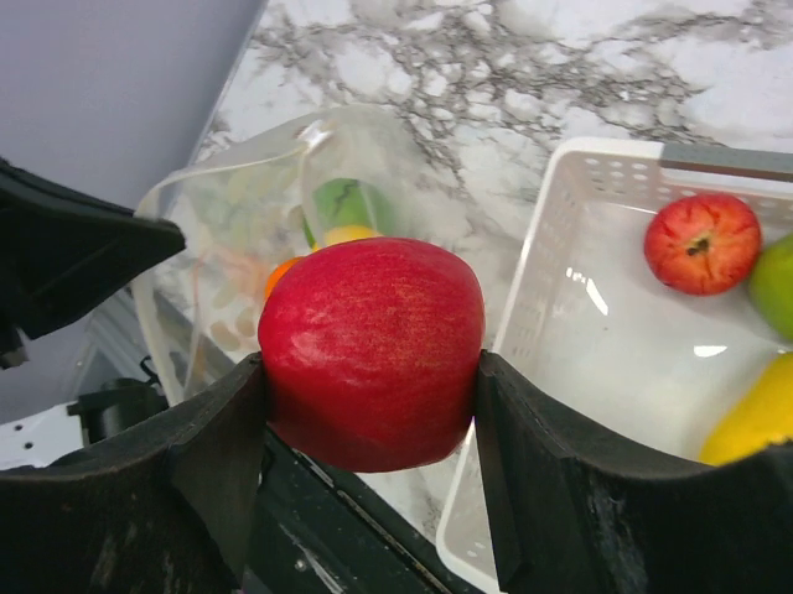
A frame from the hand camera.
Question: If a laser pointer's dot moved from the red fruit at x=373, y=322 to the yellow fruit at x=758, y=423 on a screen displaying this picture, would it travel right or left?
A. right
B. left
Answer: A

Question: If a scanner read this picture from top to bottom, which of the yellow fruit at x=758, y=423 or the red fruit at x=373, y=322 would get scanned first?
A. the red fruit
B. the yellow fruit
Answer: A

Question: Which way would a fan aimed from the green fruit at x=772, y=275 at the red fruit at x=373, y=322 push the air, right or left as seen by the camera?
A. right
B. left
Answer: B

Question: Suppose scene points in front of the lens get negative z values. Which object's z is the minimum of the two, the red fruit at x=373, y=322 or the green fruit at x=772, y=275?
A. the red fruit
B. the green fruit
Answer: B

